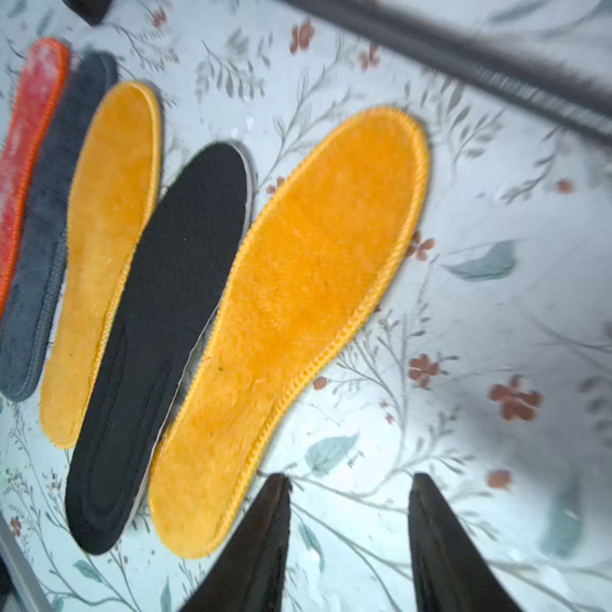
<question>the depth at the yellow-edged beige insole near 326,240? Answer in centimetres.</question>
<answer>16.6 centimetres</answer>
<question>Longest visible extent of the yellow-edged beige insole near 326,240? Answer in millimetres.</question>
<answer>240 millimetres</answer>
